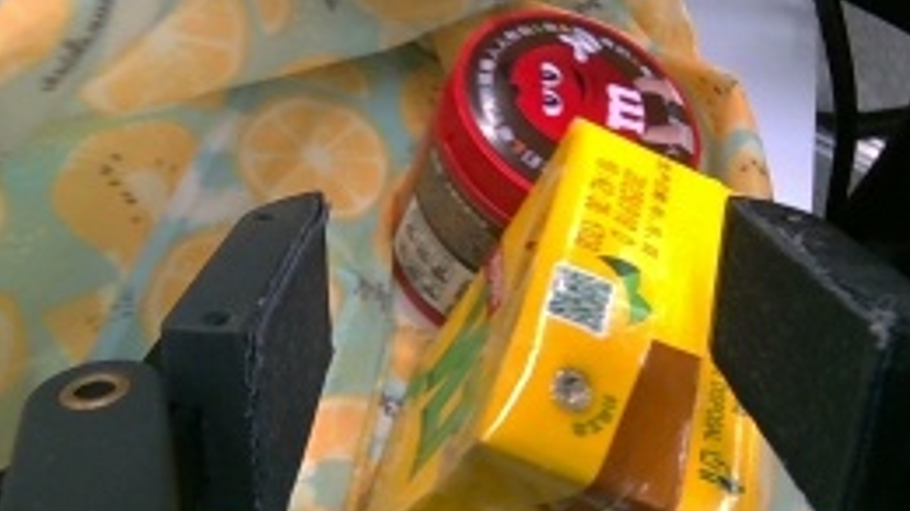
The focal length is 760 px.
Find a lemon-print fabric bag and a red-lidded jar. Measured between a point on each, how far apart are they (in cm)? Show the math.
Lemon-print fabric bag: at (43, 204), depth: about 17.3 cm
Red-lidded jar: at (547, 71), depth: about 18.5 cm
Gap across the image: about 12.1 cm
Depth gap = 18.5 - 17.3 = 1.2 cm
Distance = sqrt(gap across the image^2 + depth gap^2) = sqrt(12.1^2 + 1.2^2) = 12.2 cm
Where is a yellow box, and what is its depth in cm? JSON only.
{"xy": [568, 470], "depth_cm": 10.1}
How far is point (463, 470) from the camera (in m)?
0.110
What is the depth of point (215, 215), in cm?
22.4
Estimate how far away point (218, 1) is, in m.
0.194
